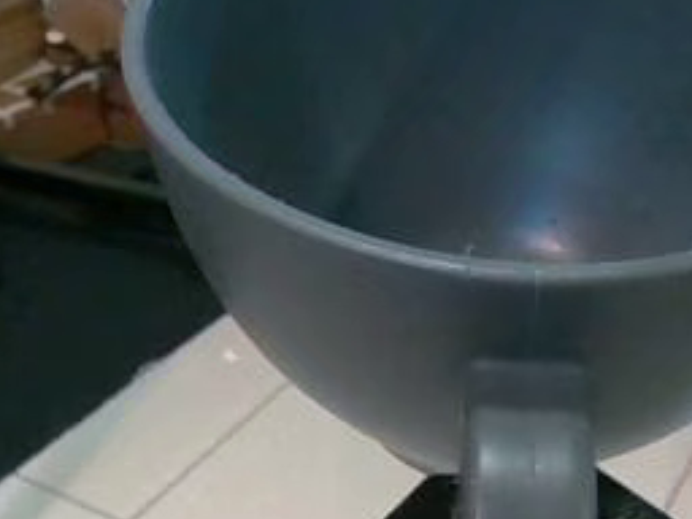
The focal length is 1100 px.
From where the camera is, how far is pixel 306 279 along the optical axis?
99 millimetres

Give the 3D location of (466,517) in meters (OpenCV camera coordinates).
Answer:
(0.010, 0.021, 0.088)

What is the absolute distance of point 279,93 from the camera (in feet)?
0.513

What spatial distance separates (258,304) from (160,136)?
1.9 cm

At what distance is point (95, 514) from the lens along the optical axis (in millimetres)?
1202

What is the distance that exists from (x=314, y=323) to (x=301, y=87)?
63 mm

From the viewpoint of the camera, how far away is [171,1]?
0.425 ft

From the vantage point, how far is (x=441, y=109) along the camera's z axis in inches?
6.83

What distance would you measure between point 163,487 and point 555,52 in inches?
44.62

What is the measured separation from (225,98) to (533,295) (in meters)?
0.070

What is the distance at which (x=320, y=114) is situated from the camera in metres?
0.163

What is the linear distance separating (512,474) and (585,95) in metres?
0.095

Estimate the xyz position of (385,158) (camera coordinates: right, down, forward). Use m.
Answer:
(0.006, -0.015, 0.172)

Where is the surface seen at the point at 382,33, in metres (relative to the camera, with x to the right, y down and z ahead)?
(0.006, -0.033, 0.165)

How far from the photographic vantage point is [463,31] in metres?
0.170

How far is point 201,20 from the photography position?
0.139 metres

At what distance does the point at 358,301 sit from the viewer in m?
0.097
